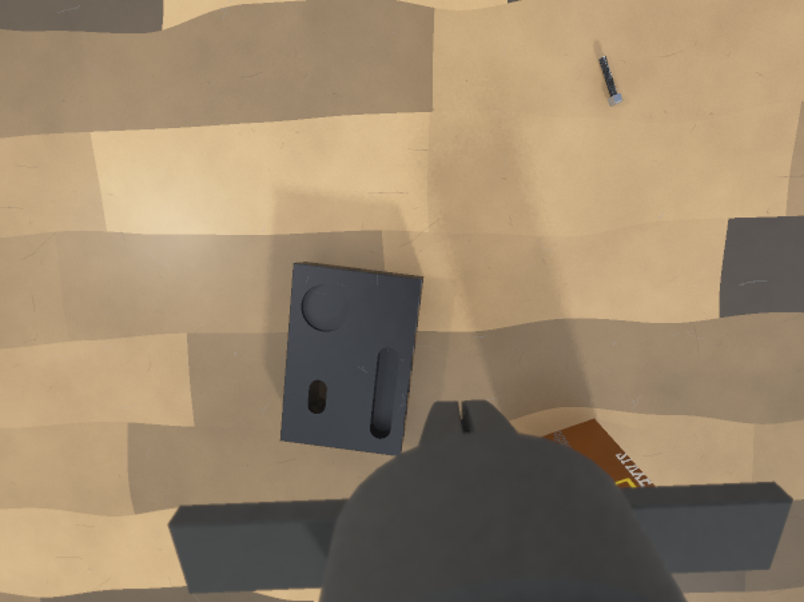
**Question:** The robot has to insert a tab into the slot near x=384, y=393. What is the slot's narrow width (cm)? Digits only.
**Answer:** 1.1

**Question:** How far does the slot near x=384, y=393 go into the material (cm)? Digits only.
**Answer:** 1.1

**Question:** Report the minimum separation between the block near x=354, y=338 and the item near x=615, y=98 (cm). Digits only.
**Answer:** 12.9

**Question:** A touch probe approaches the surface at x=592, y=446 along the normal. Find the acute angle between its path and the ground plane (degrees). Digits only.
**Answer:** 0

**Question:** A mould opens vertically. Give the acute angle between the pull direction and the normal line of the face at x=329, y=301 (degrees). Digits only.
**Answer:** 0

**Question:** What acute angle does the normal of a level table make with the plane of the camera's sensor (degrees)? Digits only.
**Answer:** 82

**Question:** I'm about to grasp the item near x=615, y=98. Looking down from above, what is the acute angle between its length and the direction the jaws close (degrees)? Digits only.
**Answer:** 71

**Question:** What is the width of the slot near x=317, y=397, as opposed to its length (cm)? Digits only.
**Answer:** 1.0

